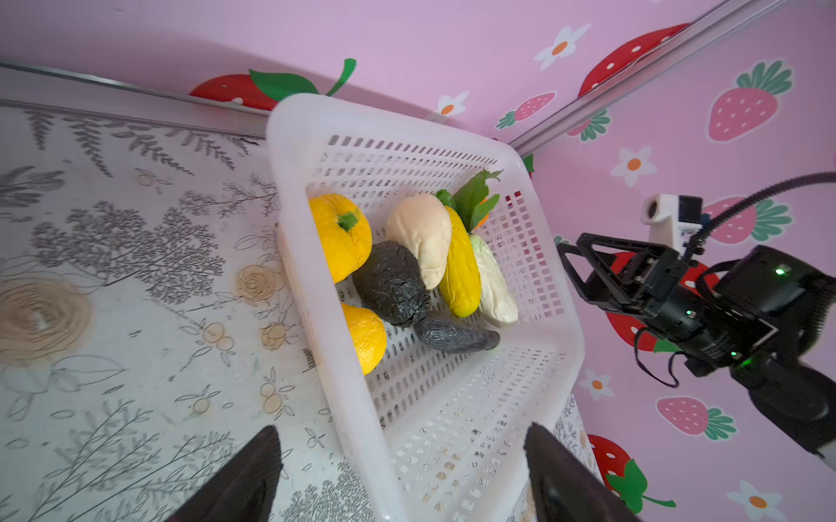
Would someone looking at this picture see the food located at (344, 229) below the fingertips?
No.

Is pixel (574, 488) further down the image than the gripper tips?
Yes.

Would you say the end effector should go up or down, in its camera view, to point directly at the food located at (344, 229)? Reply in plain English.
The gripper should go up.

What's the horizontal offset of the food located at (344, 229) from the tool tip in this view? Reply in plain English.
0.042 m left to line up with the food located at (344, 229).

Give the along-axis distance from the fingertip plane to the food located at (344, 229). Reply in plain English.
0.142 m in the pointing direction.

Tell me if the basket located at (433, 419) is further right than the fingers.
Yes

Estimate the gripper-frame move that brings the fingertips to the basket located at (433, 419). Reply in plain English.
The TCP reaches the basket located at (433, 419) after a tool-frame translation of 0.029 m right, 0.152 m down and 0.129 m forward.

